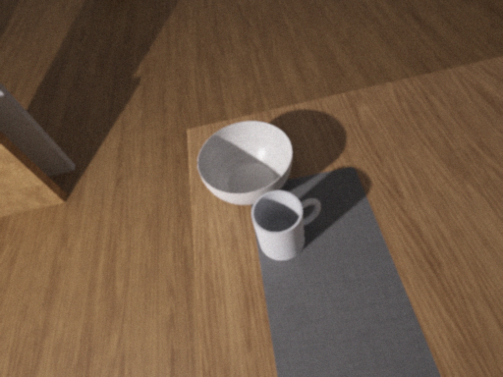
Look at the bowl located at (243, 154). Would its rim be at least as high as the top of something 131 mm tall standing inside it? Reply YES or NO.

NO

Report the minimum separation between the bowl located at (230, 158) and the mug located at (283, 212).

approx. 18 mm

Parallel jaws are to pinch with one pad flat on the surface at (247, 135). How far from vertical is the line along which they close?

approx. 73 deg

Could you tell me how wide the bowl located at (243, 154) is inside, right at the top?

approx. 165 mm

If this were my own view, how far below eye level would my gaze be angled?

approx. 53 deg

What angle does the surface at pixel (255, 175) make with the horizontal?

approx. 0 deg

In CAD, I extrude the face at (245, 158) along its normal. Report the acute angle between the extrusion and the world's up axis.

approx. 43 deg

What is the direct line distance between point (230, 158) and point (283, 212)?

approx. 175 mm

